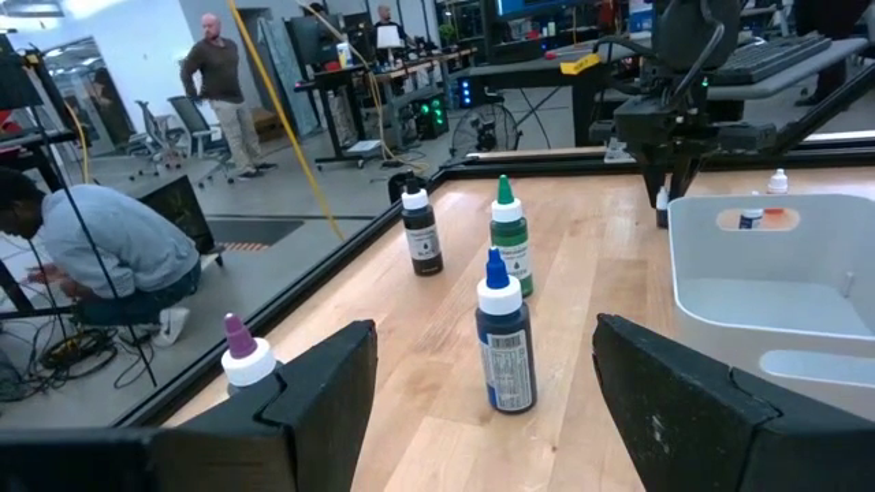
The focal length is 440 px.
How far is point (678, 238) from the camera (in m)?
0.391
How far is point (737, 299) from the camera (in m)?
0.368
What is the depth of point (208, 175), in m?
4.631
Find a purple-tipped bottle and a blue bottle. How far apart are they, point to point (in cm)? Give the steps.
Purple-tipped bottle: at (250, 362), depth ≈ 25.2 cm
Blue bottle: at (502, 309), depth ≈ 27.3 cm
Difference across the image ≈ 14.9 cm
Depth difference = 27.3 - 25.2 = 2.1 cm
Distance = √(difference across the image² + depth difference²) = √(14.9² + 2.1²) = 15.0 cm
